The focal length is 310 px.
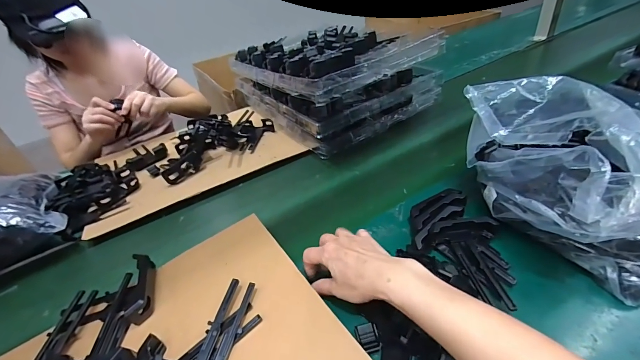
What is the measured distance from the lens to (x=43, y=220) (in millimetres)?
530

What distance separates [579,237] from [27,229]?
2.540ft

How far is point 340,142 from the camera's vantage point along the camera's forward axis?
0.68 m

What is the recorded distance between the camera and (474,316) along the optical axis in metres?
0.25

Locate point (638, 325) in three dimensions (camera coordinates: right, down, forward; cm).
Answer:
(34.1, 15.6, 32.7)

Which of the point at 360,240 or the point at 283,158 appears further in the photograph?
the point at 283,158

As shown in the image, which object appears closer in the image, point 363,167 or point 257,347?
point 257,347

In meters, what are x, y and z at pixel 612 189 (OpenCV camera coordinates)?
(0.265, 0.009, 0.277)

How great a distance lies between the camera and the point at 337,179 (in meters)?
0.60

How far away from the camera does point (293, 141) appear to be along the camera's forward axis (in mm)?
733

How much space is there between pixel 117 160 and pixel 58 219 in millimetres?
267

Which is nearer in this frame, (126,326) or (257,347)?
(257,347)

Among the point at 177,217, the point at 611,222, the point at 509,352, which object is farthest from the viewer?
the point at 177,217

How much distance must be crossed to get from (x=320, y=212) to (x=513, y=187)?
0.29 metres

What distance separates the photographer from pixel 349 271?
332 millimetres

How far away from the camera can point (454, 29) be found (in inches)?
53.75

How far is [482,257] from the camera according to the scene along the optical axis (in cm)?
39.1

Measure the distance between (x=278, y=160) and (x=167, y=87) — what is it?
566 millimetres

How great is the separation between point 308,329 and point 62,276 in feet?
1.47

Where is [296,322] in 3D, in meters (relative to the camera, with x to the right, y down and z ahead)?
(-0.026, 0.159, 0.342)

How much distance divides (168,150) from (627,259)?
85.6 centimetres

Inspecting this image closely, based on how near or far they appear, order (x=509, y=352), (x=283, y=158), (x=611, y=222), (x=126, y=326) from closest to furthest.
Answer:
(x=509, y=352), (x=611, y=222), (x=126, y=326), (x=283, y=158)

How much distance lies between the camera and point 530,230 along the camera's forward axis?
1.311ft
